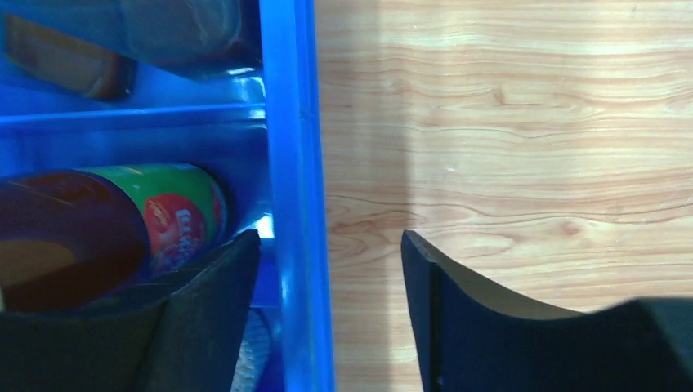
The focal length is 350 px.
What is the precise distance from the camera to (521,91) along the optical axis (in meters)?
0.188

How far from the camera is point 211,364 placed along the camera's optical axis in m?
0.096

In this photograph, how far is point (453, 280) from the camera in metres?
0.091

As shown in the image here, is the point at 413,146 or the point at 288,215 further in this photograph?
the point at 413,146

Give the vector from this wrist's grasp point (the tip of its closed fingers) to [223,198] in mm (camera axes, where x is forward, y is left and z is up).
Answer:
(36, 57, 18)

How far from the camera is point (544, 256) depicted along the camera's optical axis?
0.650 ft

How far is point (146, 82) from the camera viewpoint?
189 millimetres

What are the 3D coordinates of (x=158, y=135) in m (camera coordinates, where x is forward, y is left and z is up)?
(0.195, 0.103, 0.033)

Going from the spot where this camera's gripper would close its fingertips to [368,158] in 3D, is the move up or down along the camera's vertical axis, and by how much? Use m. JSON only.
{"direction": "up", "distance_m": 0.040}

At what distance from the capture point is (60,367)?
0.163 ft

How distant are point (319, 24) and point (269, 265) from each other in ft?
0.444

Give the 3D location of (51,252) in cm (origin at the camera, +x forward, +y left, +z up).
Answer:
(8.9, 7.5, -1.5)

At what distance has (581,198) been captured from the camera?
19.3 cm

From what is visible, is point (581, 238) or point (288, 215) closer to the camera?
point (288, 215)

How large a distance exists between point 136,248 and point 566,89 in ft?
0.701

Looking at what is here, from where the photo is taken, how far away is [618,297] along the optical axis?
0.198 meters

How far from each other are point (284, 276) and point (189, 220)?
0.055m

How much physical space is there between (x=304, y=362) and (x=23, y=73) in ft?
0.631

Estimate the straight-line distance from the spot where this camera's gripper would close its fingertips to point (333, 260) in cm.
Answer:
6.1

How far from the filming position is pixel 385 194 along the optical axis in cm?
20.0

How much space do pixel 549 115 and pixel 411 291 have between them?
13.1 centimetres

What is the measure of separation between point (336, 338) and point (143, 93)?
0.178 meters

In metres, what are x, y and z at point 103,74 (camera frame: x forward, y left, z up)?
(0.175, 0.120, 0.060)

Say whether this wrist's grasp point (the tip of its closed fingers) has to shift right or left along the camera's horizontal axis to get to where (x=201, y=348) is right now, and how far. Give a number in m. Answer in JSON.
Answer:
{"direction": "left", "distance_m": 0.030}

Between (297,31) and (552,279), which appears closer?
(297,31)
